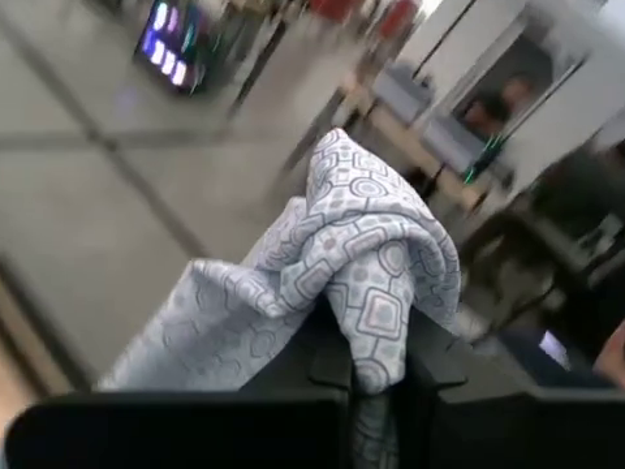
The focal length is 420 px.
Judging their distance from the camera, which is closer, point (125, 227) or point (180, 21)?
point (125, 227)

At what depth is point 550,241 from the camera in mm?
2809

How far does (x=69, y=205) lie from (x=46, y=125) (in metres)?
0.576

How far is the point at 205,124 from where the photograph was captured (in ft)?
10.397

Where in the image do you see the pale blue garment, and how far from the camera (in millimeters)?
(379,306), 74 millimeters

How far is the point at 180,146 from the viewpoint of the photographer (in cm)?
277.9

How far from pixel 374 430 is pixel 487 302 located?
13.669 feet

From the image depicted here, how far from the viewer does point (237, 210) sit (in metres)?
2.664

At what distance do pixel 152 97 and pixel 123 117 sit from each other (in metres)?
0.468

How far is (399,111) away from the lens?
2.742 m

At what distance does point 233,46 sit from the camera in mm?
3364

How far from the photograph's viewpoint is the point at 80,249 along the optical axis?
5.794 ft

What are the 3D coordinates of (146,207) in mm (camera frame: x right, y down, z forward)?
(-851, -137, 2181)

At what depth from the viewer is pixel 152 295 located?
1835 mm

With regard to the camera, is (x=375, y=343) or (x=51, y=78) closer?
(x=375, y=343)

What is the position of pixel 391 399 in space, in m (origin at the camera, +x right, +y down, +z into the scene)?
(0.014, 0.030, 0.077)

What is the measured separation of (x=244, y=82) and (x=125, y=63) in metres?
1.058
